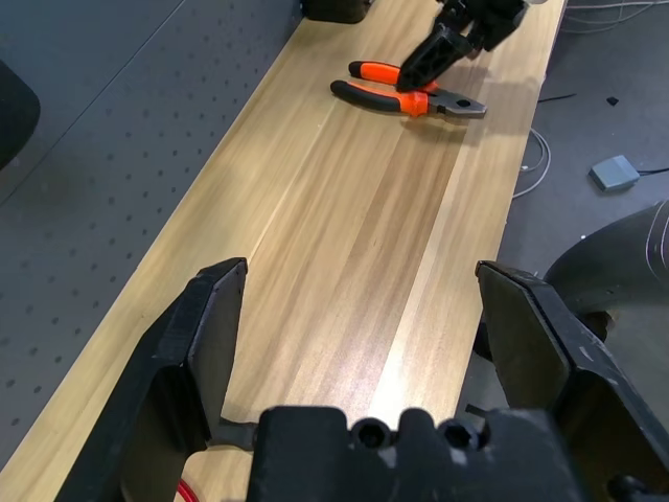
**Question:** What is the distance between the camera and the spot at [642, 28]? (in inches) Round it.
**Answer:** 48 inches

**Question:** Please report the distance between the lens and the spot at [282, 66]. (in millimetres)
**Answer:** 468 millimetres

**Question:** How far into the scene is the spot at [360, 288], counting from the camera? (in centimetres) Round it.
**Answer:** 32 centimetres

